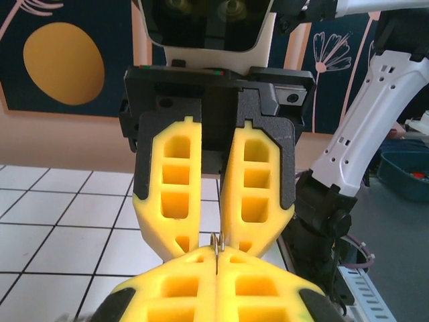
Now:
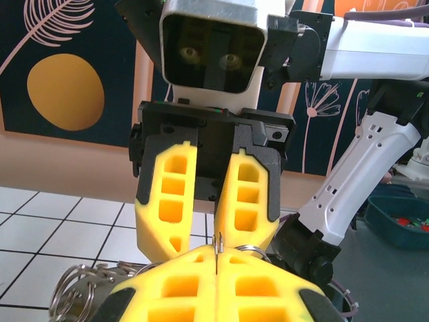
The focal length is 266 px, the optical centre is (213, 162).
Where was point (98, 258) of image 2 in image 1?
[115, 227]
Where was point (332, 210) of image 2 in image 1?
[347, 162]
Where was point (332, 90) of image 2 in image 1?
[342, 42]
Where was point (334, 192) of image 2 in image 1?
[347, 143]
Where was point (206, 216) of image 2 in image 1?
[217, 182]
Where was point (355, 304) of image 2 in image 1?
[371, 256]
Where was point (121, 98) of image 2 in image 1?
[121, 66]
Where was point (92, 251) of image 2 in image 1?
[108, 221]
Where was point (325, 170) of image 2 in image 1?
[336, 126]
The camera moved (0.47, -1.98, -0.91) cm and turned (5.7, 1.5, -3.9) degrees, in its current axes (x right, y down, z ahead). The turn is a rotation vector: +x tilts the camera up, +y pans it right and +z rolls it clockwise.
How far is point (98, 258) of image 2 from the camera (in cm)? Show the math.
In image 1: (115, 227)
Lens distortion: small
Corrected for the turn = (115, 227) rotated by (-5.7, -1.5, 3.9) degrees = (99, 249)
Disparity in y = 249 − 258 = -9 px, too small to triangulate
Estimated depth ≈ 46.9 cm
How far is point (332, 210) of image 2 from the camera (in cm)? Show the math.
In image 1: (347, 162)
Lens distortion: small
Corrected for the turn = (347, 162) rotated by (-5.7, -1.5, 3.9) degrees = (338, 197)
Disparity in y = 197 − 210 = -13 px
Pixels from centre = 197 − 162 = 35 px
Depth = (focal length × move down − pixels from centre × move ahead) ÷ disparity = (266 × (-1.98) − 35 × (-0.91)) ÷ (-13) = (-526.68 − (-31.85)) ÷ (-13) = -494.83 ÷ (-13) = 38.1 cm
